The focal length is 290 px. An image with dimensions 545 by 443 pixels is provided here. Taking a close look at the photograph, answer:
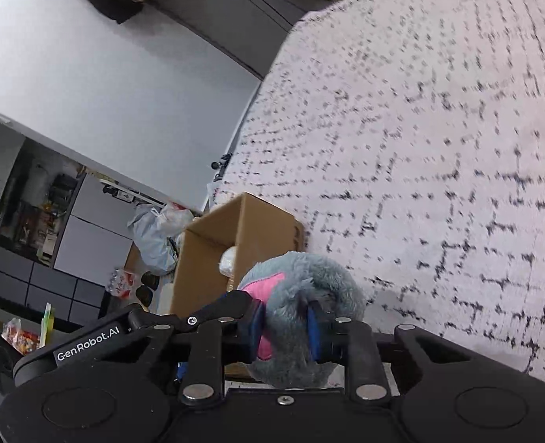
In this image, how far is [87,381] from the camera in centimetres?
5.0

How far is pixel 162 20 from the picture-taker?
4.172ft

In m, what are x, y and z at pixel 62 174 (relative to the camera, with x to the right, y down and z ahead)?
(-1.917, -0.454, 2.173)

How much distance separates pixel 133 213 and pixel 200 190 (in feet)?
3.976

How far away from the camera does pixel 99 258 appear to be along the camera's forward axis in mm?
2240

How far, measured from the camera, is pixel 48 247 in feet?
6.406

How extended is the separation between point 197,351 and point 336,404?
3.9 centimetres

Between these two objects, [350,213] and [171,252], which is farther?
[171,252]

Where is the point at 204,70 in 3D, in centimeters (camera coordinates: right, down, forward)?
(-38.6, -84.7, 147.5)

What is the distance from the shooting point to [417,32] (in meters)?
0.324

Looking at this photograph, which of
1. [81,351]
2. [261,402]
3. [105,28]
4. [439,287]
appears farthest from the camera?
[105,28]

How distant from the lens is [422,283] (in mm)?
219

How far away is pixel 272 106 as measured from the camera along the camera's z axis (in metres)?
0.545

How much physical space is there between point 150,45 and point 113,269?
1.855 m

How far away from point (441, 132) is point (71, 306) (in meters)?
3.258

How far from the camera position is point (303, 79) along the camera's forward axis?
0.508 metres

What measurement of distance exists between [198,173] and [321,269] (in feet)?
4.850

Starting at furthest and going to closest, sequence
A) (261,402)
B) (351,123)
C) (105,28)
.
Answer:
(105,28)
(351,123)
(261,402)

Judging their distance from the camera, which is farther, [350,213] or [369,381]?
[350,213]

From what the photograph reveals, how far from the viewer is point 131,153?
129.0 centimetres

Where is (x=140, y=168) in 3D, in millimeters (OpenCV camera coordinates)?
(-646, -266, 1329)

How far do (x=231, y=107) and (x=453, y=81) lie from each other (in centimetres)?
150.8

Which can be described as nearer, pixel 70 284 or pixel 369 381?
pixel 369 381
